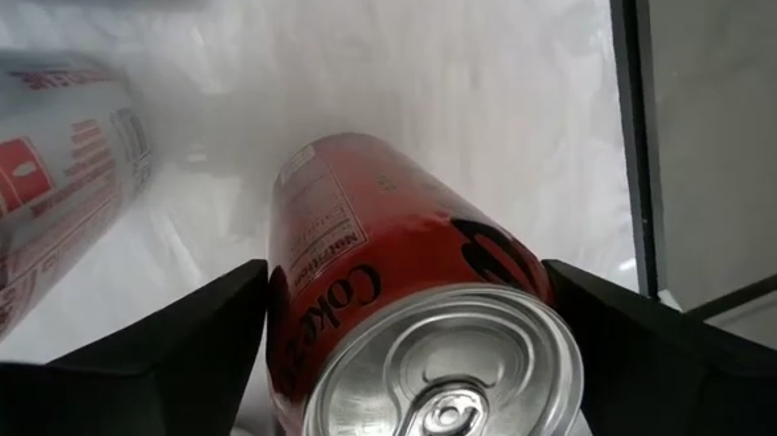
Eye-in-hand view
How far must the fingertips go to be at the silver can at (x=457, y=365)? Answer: approx. 3.4 cm
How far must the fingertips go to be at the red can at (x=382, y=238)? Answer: approx. 3.3 cm
